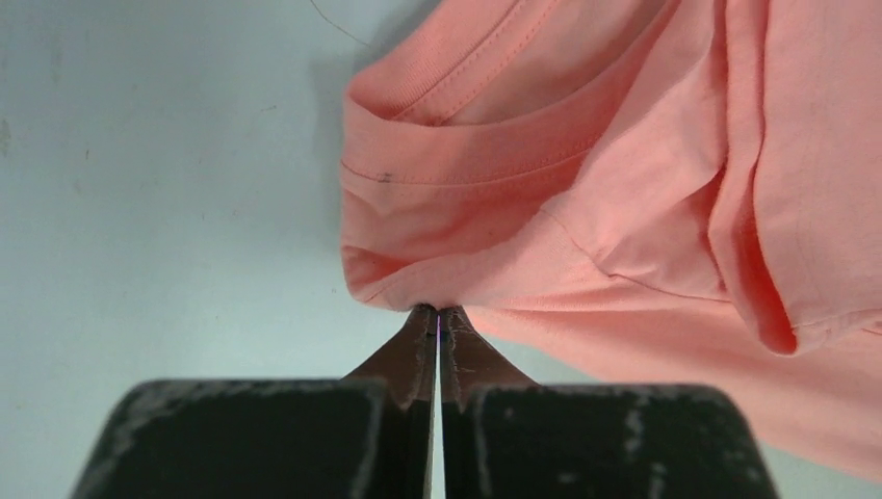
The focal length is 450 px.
**Is the cloth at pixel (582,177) still farther away than 4 centimetres along the line the tool tip is pointing?**
no

**Measure the gap from the fingertips to the neckline. [centimetres] Spell it out.**
six centimetres

**left or right for the cloth**
right

